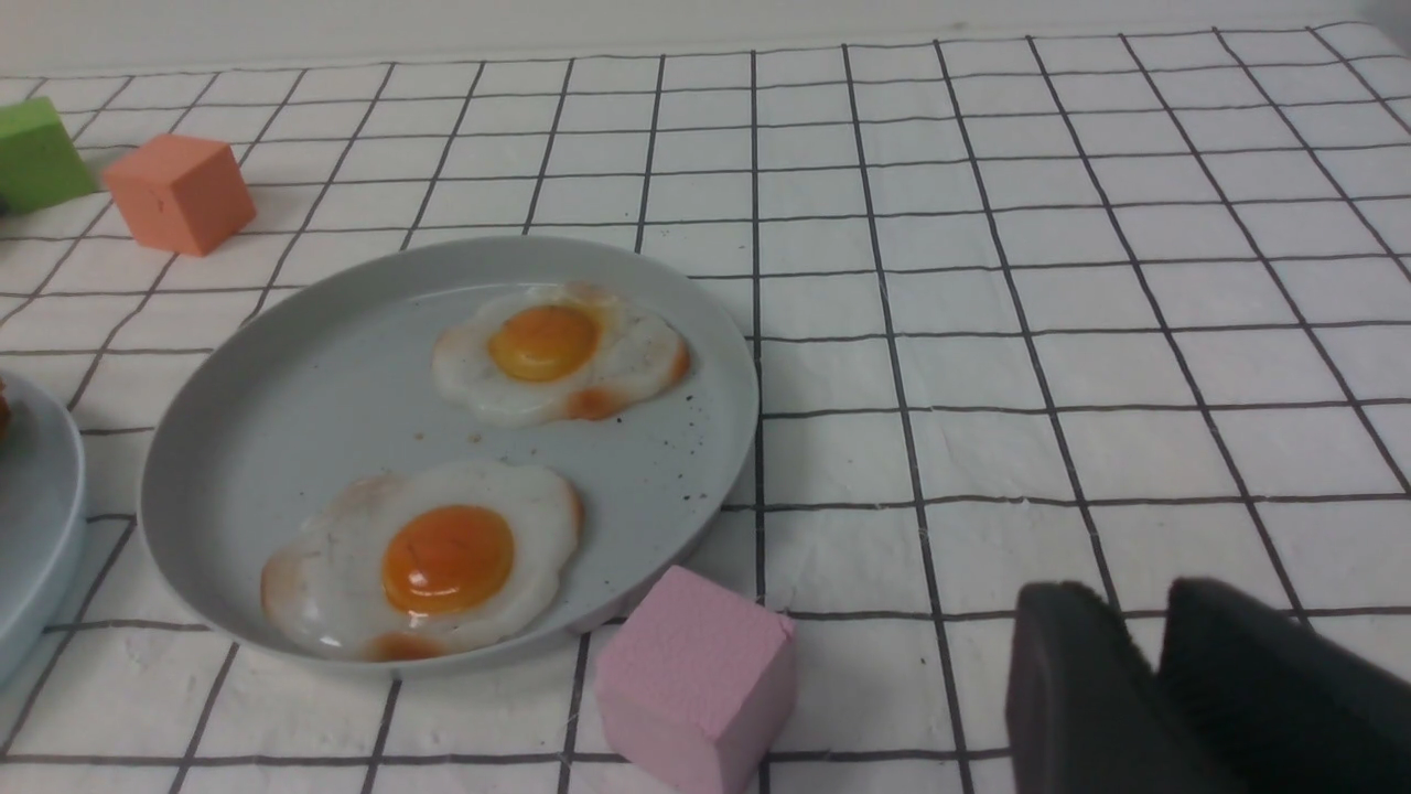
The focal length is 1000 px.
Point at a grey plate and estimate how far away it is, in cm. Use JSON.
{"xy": [297, 387], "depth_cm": 35.0}
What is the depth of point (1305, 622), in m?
0.262
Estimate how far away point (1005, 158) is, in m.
0.437
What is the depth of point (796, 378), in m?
0.342
